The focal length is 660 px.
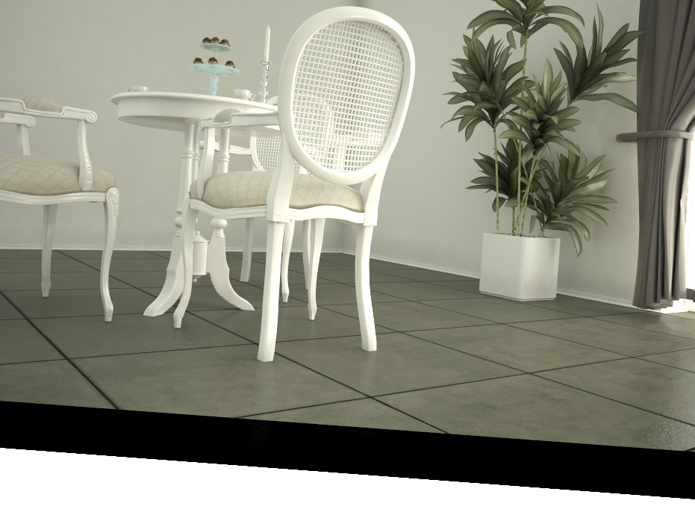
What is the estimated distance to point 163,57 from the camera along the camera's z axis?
484 centimetres

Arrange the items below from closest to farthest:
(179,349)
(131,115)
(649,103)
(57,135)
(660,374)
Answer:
1. (179,349)
2. (660,374)
3. (131,115)
4. (649,103)
5. (57,135)

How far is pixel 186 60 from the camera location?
494 cm

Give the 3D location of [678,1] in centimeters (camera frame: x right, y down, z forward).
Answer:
(166, -130, 320)

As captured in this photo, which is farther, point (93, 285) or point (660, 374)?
point (93, 285)

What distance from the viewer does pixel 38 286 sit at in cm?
301

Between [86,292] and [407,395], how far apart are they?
1790mm

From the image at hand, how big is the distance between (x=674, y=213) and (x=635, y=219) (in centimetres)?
47

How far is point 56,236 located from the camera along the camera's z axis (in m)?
4.58

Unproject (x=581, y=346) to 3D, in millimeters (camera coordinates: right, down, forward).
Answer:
(886, 324, 2524)

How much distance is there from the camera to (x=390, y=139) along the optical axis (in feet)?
6.94

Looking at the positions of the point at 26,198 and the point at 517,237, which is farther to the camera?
the point at 517,237

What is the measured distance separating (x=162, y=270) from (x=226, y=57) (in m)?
2.10

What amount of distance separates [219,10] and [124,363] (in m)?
3.93

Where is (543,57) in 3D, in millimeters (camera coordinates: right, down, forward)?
(1274, -1317, 4195)

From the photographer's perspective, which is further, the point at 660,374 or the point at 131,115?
the point at 131,115

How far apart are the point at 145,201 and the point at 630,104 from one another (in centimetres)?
337

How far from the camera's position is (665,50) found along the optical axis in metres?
3.28

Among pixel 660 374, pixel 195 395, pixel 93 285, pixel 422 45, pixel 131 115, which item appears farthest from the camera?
pixel 422 45

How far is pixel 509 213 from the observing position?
14.6ft

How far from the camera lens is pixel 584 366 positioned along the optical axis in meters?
2.21

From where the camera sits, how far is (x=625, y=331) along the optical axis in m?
2.92

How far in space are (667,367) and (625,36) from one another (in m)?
1.90
